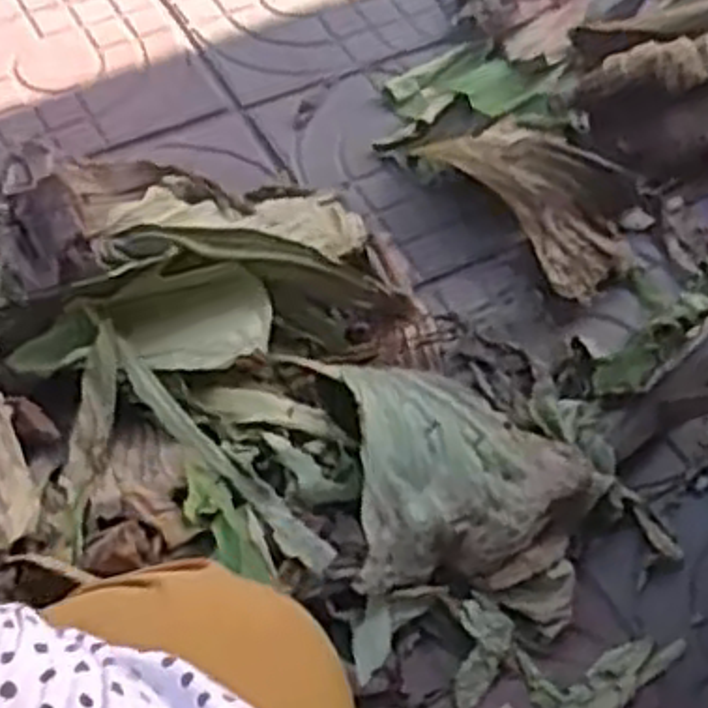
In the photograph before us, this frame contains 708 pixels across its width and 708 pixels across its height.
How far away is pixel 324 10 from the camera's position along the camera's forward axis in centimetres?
143.0

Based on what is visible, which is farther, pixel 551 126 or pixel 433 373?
pixel 551 126

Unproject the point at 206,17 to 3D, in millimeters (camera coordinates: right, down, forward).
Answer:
(-182, -416, 1393)

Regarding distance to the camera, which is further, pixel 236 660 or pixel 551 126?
pixel 551 126

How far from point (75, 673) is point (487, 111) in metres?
1.02

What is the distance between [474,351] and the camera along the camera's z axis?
111.4 centimetres

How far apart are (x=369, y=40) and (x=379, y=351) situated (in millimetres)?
513

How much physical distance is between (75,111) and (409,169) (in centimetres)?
38.5

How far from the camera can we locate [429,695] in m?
0.91

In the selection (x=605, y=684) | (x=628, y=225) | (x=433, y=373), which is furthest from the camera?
(x=628, y=225)

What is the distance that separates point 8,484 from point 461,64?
737 mm

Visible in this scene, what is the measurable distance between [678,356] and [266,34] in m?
0.64

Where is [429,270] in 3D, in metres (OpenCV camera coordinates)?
(0.079, -0.087, 1.182)

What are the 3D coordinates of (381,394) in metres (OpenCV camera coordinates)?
(0.023, 0.035, 0.970)

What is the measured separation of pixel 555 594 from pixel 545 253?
37.3 cm

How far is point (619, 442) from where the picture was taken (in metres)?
1.06

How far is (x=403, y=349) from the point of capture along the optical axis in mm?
1058

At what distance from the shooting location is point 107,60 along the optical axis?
1343mm

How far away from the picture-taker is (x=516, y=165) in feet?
3.94

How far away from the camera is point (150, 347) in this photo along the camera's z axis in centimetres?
95.6

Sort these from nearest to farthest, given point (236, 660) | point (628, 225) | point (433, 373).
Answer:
point (236, 660) < point (433, 373) < point (628, 225)

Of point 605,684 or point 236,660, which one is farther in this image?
point 605,684

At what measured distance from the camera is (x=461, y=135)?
4.027 ft
